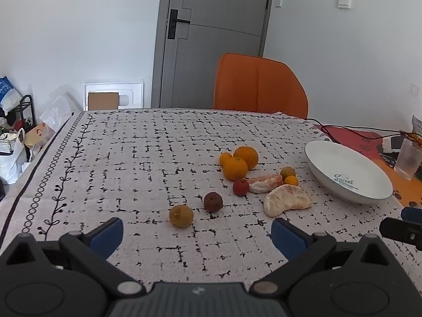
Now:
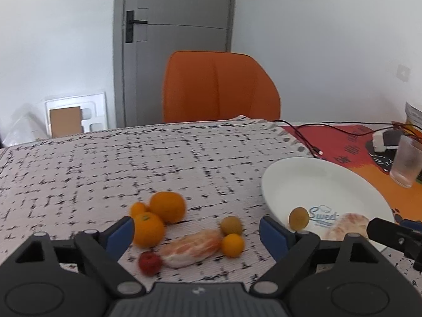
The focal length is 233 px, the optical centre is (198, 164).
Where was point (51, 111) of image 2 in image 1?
[90, 93]
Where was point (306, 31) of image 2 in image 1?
[334, 46]
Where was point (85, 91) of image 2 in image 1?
[124, 79]
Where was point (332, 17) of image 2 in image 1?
[358, 37]
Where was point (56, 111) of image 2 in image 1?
[94, 94]
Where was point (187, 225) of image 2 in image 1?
[257, 172]
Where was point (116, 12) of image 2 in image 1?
[161, 10]
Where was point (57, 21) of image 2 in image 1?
[104, 11]
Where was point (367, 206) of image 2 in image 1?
[374, 179]
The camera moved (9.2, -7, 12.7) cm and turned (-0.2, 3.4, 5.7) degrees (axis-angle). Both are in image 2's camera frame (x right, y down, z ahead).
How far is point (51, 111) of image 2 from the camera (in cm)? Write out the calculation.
Match in image 1: (90, 93)
Lens distortion: too large to triangulate
Depth ≈ 137.8 cm
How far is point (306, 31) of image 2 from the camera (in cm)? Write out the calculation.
Match in image 1: (334, 46)
Lens distortion: too large to triangulate
Depth ≈ 92.9 cm
